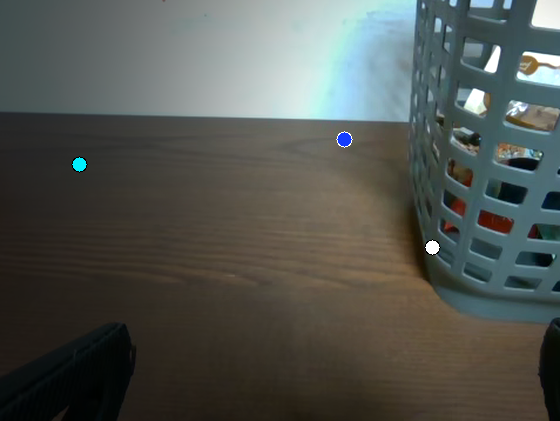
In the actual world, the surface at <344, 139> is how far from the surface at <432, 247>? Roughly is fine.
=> 0.30 meters
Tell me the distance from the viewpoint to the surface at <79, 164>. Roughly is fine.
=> 0.49 meters
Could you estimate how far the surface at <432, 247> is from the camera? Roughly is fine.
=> 0.27 meters
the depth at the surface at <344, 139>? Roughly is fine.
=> 0.54 meters
